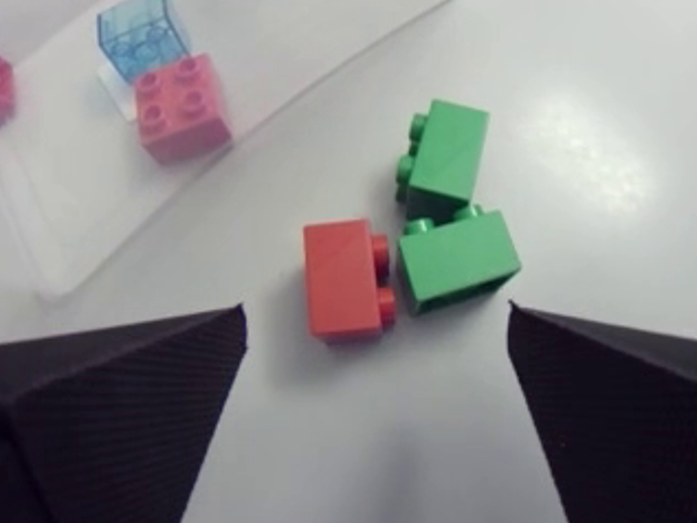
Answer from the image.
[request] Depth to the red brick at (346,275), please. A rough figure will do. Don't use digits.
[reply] five inches
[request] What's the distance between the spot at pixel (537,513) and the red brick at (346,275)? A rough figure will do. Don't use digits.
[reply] four inches
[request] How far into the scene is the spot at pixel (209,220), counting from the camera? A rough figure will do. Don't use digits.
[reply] seven inches
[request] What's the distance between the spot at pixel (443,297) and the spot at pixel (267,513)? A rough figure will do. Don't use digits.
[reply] four inches
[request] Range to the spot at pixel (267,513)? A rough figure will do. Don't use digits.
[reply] six inches
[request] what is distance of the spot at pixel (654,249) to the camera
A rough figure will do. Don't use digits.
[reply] six inches
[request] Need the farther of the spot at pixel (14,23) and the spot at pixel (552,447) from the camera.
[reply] the spot at pixel (14,23)
